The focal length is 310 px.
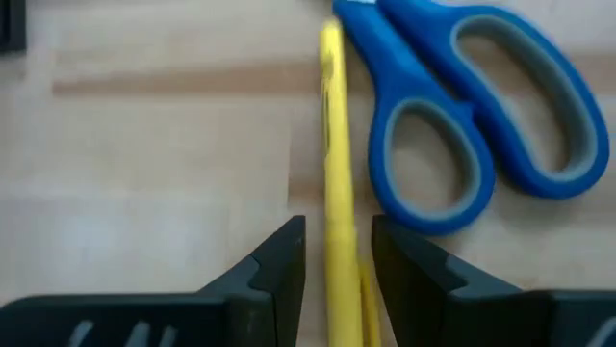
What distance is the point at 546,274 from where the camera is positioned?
102 mm

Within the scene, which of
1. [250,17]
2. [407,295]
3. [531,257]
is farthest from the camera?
[250,17]

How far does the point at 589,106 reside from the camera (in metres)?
0.098

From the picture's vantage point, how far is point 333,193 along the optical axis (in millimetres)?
102

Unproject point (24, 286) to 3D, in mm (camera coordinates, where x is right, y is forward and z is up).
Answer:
(-121, 129, -47)

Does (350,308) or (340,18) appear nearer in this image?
(350,308)

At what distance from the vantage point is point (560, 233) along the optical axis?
102mm

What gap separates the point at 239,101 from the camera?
125 mm

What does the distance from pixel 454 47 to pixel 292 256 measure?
0.290ft

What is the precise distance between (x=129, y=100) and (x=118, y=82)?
0.41 inches

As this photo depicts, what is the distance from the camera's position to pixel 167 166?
126 millimetres

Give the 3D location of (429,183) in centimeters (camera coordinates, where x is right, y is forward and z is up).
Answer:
(4.0, 10.9, -0.4)

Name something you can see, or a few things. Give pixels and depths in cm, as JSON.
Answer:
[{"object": "thin yellow pen", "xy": [335, 145], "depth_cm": 10.5}]

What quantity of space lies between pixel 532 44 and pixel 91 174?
0.175m

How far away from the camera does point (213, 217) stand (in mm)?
121

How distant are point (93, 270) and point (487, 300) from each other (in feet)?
0.462

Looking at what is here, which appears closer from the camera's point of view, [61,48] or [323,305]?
[323,305]

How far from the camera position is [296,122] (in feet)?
0.393
